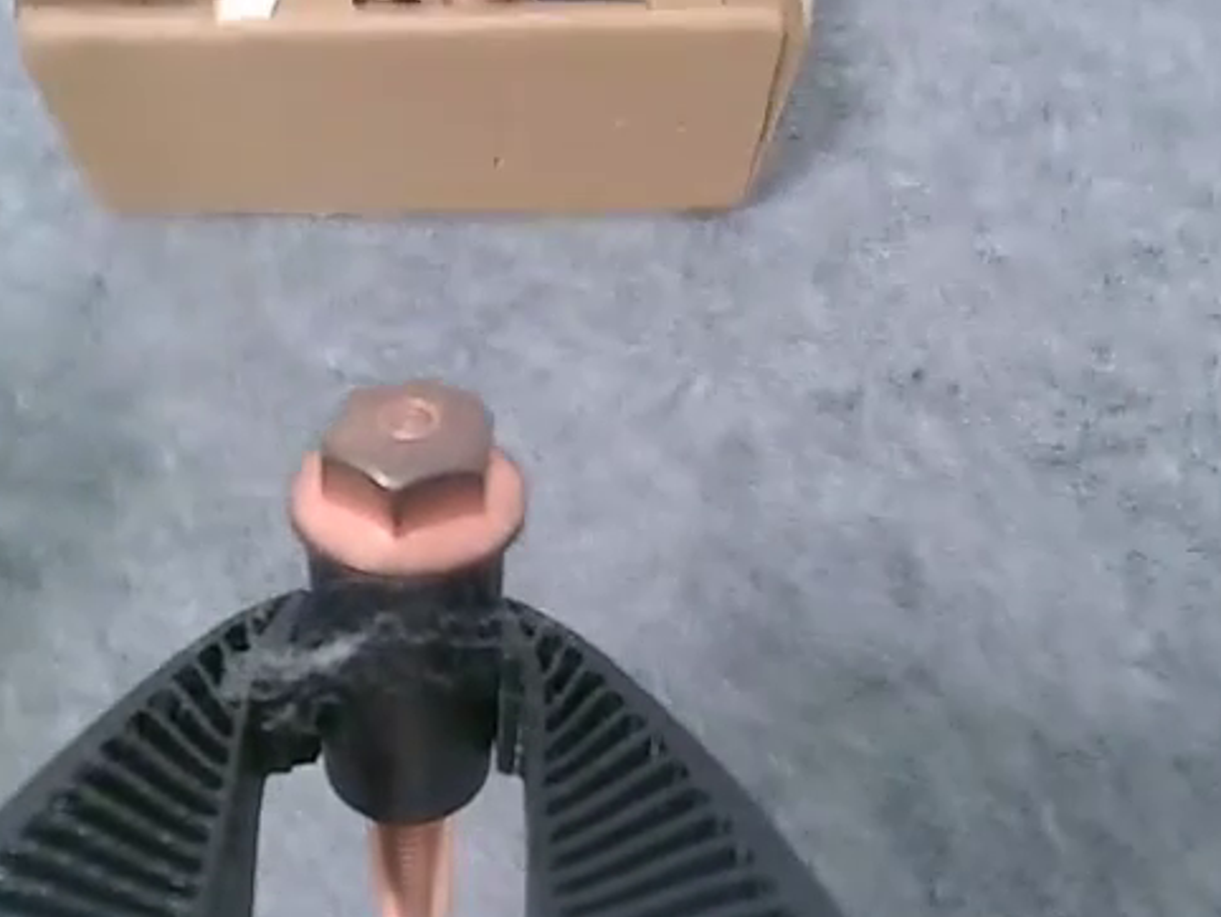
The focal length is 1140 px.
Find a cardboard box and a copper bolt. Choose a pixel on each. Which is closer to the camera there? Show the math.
Cardboard box: pixel (391, 110), depth: about 29.0 cm
Copper bolt: pixel (406, 482), depth: about 10.9 cm
Compare the depths: 10.9 < 29.0
Closer: copper bolt
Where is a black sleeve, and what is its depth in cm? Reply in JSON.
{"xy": [391, 740], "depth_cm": 11.9}
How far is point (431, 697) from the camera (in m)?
0.116
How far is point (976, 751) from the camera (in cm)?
24.8
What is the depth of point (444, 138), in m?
0.298
